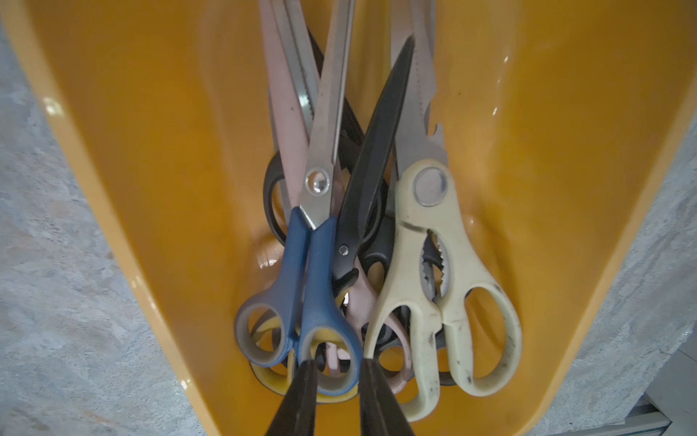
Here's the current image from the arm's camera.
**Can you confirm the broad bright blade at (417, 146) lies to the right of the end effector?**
yes

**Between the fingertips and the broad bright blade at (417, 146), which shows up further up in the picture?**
the broad bright blade at (417, 146)

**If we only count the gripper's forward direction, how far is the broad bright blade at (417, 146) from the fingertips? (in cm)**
~4.9 centimeters

